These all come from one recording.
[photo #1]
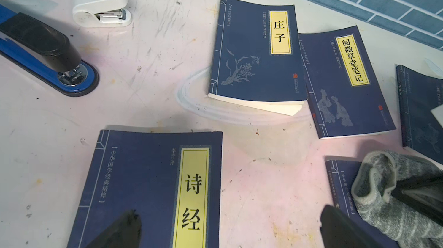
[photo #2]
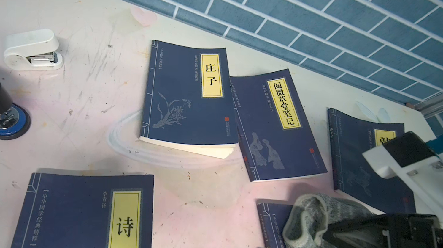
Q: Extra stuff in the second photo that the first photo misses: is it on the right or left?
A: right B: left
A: A: right
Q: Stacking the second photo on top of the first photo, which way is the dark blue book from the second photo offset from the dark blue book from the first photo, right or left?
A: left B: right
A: A: left
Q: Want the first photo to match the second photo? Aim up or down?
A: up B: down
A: A: up
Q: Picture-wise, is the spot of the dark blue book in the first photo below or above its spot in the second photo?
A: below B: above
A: B: above
